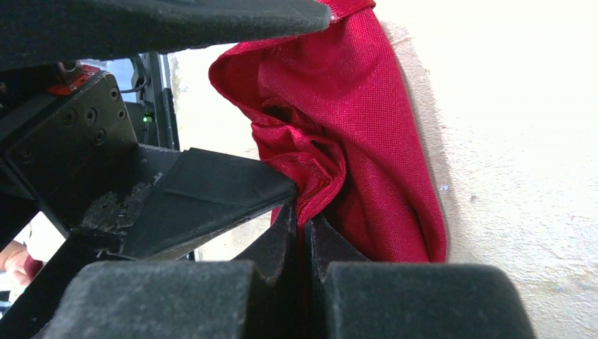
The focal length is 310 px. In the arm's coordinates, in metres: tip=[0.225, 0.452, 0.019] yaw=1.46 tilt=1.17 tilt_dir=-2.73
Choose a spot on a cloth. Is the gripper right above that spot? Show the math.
Cloth: pixel (314, 85)
Where the gripper would land: (301, 205)
Offset right in the image ≈ 0.038 m
Offset up in the image ≈ 0.045 m
Image right, in the arm's axes = (cos(yaw), sin(yaw)) = (cos(1.46), sin(1.46)) = (0.111, 0.994)
Image up, in the arm's axes = (-sin(yaw), cos(yaw)) = (-0.994, 0.111)
Move = offset right * image right + offset up * image up = 0.038 * (0.111, 0.994) + 0.045 * (-0.994, 0.111) = (-0.041, 0.043) m
Target = tip + move = (0.225, 0.452) + (-0.041, 0.043) = (0.184, 0.495) m
Length of the move = sqrt((-0.041)^2 + 0.043^2) = 0.059 m
Lined up (within 0.02 m)? 0.059 >= 0.02, so no
